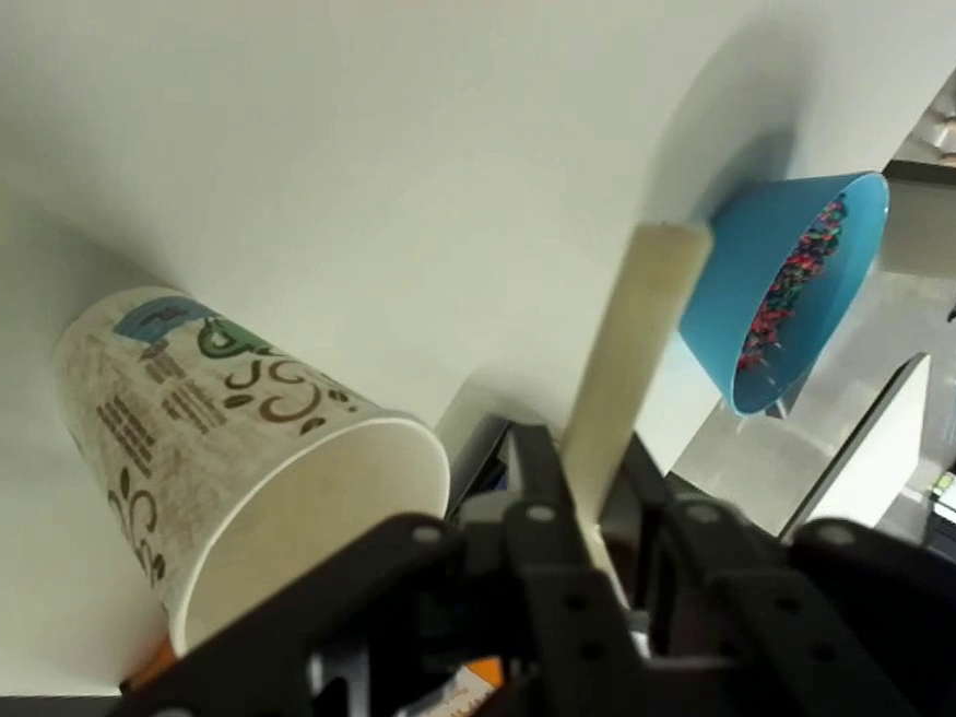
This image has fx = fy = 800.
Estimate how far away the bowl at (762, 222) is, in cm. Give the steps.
Physical size: about 14.3 cm
Edges: (719, 387), (824, 176)
Size in pixels = sqrt((824 - 719)^2 + (387 - 176)^2) = 236 px
Distance = focal length * physical size / size in pixels = 800 * 14.3 / 236 = 48.5 cm
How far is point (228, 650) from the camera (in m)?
0.10
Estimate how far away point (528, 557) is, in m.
0.11
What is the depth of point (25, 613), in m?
0.30
